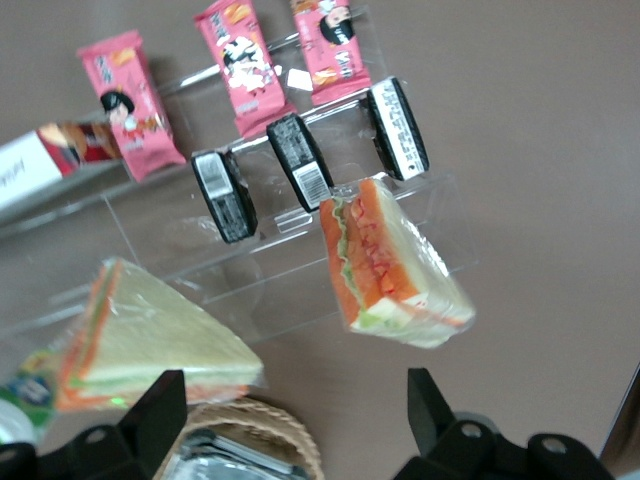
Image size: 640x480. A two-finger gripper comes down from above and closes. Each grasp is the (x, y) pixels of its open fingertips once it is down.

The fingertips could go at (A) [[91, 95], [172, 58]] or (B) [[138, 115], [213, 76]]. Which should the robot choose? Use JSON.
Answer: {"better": "A", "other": "finger_hits_object"}

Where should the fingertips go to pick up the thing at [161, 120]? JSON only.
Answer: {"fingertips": [[99, 112], [182, 92]]}

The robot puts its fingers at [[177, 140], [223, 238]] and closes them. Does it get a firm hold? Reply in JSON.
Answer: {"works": false, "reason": "slips"}

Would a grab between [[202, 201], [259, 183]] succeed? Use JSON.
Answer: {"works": true}

